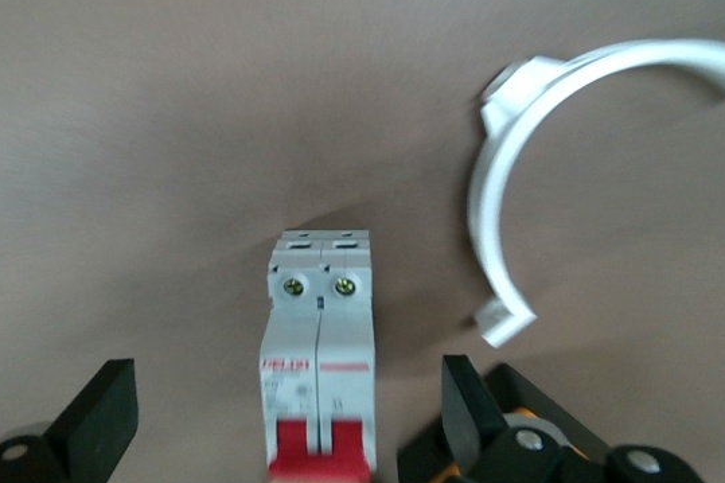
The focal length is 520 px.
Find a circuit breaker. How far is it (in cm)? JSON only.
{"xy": [318, 363], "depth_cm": 16.4}
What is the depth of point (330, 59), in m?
0.20
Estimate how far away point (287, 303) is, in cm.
18.4
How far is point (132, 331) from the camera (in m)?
0.24
